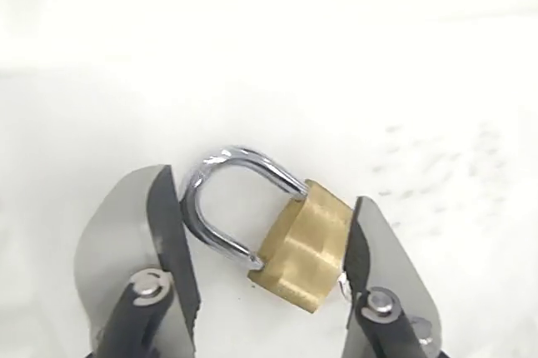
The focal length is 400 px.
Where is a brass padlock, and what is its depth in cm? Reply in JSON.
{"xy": [296, 261], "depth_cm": 14.9}
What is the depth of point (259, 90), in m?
0.146
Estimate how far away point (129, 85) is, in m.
0.126
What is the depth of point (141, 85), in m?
0.127
